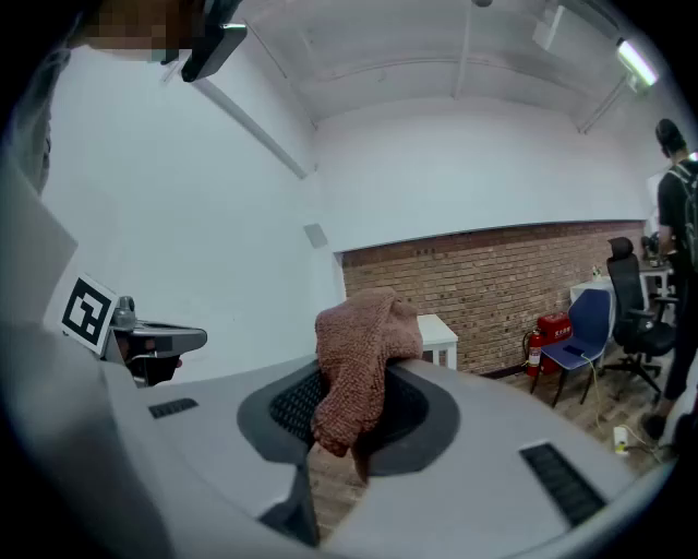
How far is the brick wall at pixel (491, 284) away from the cloth at pixel (356, 366)?
Answer: 175.1 cm
How far is the spot at pixel (378, 411) away from the spot at pixel (446, 311)?
Answer: 157.6 cm
How far is the spot at pixel (259, 365) away from the spot at pixel (227, 260)?
Answer: 56.2 cm
How far is the spot at pixel (296, 130) away from the spot at pixel (493, 195)?
Answer: 198.6 cm
Which is nearer to the camera, would you say: the brick wall at pixel (491, 284) or the cloth at pixel (356, 366)?
Answer: the cloth
When you look at this picture and think about how far things are from the camera, which would you say is nearer, the spot at pixel (259, 365) or the spot at pixel (378, 411)?
Answer: the spot at pixel (378, 411)
